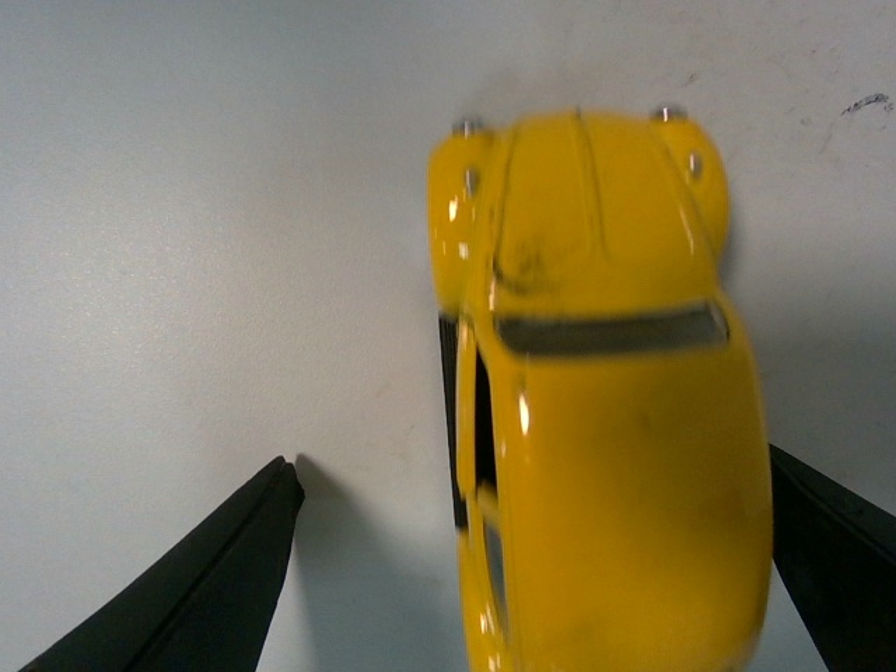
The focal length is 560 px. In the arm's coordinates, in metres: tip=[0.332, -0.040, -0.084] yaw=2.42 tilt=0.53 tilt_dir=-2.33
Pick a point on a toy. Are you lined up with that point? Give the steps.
Toy: pixel (601, 406)
Where the gripper would land: (492, 467)
Gap right in the picture: about 0.010 m
Gap up in the picture: about 0.014 m
Picture right, in the arm's axes = (cos(yaw), sin(yaw)) = (cos(2.42), sin(2.42)) = (-0.751, 0.661)
Picture up, in the arm's axes = (-sin(yaw), cos(yaw)) = (-0.661, -0.751)
Move = gap right * picture right + gap up * picture up = 0.010 * (-0.751, 0.661) + 0.014 * (-0.661, -0.751) = (-0.017, -0.004) m
New position = tip + move = (0.332, -0.040) + (-0.017, -0.004) = (0.315, -0.044) m
Length of the move = sqrt((-0.017)^2 + (-0.004)^2) = 0.017 m
Lined up (within 0.02 m)? 0.017 < 0.02, so yes
